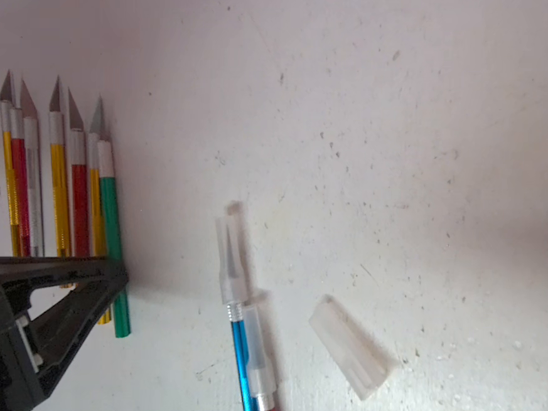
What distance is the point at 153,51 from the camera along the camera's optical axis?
263 mm

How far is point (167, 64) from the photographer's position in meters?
0.26

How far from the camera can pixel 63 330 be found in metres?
0.26

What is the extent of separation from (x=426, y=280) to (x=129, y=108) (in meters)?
0.20

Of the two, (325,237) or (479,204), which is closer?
(479,204)

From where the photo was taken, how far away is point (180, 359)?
0.26m

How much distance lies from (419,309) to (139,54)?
21.0 cm

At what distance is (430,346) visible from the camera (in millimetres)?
155

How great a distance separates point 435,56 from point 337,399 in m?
0.14

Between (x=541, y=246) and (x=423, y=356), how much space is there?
6.1 centimetres

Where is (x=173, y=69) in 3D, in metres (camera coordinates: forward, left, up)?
(0.252, 0.051, 0.067)

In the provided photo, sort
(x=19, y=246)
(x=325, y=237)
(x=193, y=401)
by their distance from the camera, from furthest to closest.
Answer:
(x=19, y=246), (x=193, y=401), (x=325, y=237)

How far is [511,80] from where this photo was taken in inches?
5.27

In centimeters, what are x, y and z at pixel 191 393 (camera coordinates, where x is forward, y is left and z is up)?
(25.4, 4.6, -10.3)

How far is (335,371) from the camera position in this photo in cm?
18.6

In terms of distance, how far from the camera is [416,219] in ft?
0.52

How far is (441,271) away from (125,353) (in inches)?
8.89

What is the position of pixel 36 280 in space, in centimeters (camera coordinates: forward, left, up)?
(24.2, 11.7, -3.7)

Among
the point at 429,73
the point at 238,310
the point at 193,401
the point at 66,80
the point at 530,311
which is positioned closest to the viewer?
the point at 530,311

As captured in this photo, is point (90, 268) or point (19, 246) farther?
point (19, 246)

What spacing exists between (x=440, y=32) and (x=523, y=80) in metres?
0.04

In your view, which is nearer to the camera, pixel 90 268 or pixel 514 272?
pixel 514 272

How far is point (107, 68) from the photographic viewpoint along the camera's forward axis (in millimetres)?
293
